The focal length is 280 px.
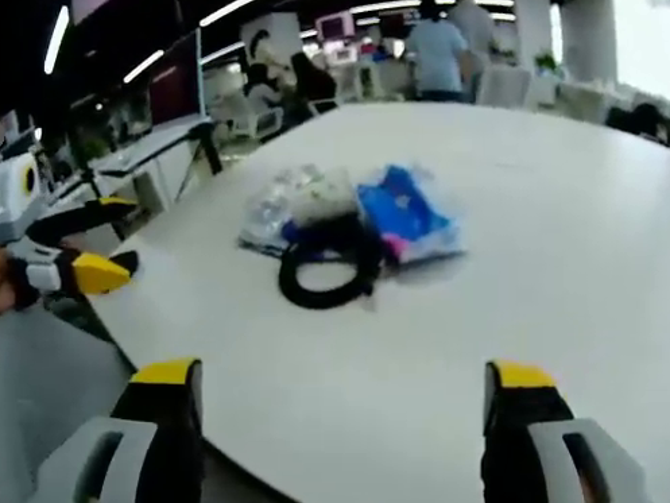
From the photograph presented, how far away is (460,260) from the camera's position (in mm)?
296

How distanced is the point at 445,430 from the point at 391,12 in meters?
3.83

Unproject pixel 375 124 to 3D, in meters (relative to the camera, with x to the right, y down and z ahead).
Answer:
(0.123, -0.384, 0.801)

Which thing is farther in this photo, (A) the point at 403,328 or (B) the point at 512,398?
(A) the point at 403,328

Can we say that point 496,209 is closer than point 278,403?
No

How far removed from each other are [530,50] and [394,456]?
591.3cm

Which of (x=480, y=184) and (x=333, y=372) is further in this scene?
(x=480, y=184)

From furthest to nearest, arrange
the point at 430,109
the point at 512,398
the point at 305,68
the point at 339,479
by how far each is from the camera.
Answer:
the point at 305,68, the point at 430,109, the point at 339,479, the point at 512,398

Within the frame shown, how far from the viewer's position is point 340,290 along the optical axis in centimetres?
28.0

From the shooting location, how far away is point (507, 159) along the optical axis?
1.586 ft

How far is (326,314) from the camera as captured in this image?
27.3cm

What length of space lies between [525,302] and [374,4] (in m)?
6.29

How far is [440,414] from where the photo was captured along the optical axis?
175 millimetres

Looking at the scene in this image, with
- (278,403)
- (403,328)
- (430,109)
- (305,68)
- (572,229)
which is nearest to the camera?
(278,403)

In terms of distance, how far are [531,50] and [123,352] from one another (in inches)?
237.36

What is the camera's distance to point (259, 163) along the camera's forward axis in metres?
0.68

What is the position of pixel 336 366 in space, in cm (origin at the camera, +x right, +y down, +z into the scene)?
(0.1, 9.7, 22.7)

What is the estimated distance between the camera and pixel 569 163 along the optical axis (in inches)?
17.33

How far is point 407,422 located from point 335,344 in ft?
0.31

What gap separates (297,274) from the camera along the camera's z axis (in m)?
0.33

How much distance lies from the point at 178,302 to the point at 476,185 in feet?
1.56

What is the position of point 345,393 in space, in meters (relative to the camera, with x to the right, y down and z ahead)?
(0.008, 0.112, 0.206)

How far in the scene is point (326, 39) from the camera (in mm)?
2947
